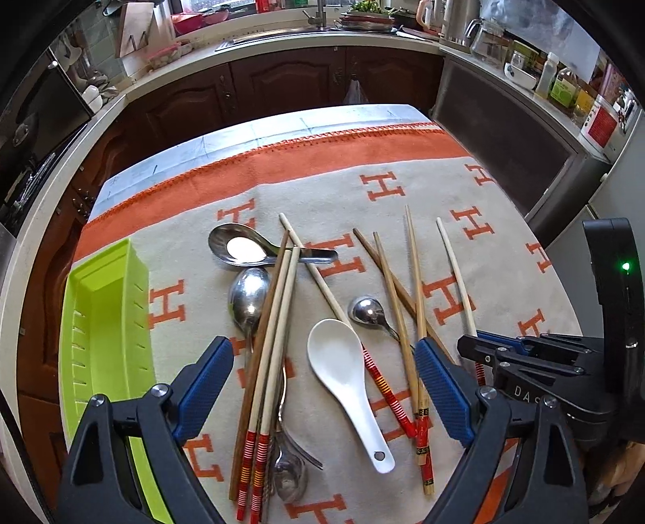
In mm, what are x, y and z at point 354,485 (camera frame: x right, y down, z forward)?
(26, 160, 135)

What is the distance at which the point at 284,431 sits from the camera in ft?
0.510

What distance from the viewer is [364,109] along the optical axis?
1.279ft

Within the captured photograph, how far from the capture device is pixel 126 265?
0.591 ft

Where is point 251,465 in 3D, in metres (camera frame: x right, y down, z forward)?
(-0.051, 0.143, 0.139)

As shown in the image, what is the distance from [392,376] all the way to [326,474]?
0.095 m

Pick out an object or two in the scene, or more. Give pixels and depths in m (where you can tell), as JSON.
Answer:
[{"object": "white ceramic spoon", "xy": [343, 375], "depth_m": 0.176}, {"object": "lime-green tray", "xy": [105, 322]}, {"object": "sink", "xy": [281, 34]}]

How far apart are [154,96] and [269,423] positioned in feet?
2.895

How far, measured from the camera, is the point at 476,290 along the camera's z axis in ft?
0.687

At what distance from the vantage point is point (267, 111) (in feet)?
2.240

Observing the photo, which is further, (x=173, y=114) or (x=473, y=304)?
(x=173, y=114)

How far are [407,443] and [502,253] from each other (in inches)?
8.75

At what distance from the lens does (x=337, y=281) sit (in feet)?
0.716

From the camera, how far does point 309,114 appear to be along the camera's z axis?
0.379 metres

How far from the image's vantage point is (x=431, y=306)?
0.670 ft

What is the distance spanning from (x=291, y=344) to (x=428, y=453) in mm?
144

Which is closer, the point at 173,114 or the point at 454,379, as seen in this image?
the point at 454,379

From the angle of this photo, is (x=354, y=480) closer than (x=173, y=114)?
Yes
